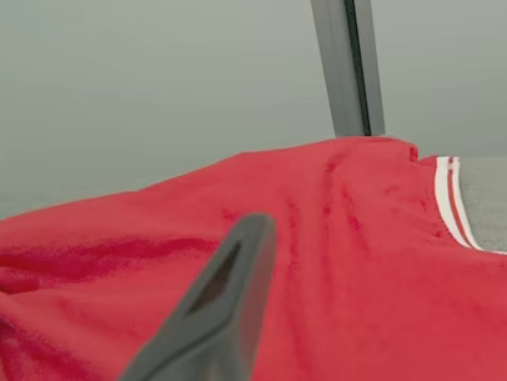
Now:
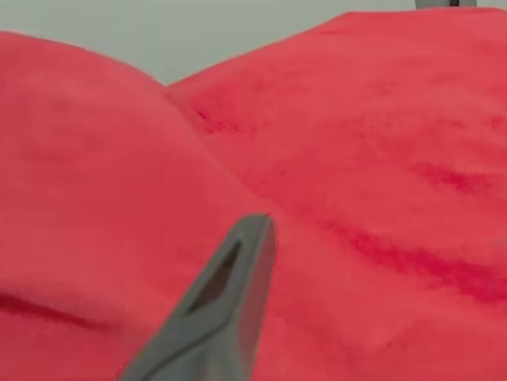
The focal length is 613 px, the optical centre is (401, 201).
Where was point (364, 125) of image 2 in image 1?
[287, 224]
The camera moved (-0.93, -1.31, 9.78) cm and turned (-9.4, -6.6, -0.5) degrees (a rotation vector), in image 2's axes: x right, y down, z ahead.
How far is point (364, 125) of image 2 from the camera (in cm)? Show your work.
In image 1: (287, 224)
Lens distortion: small
With the camera's turn undone = (287, 224) rotated by (9.4, 6.6, 0.5) degrees = (359, 123)
Shift in x = 359 - 364 = -5 px, too small to triangulate
Estimated depth ≈ 25.4 cm
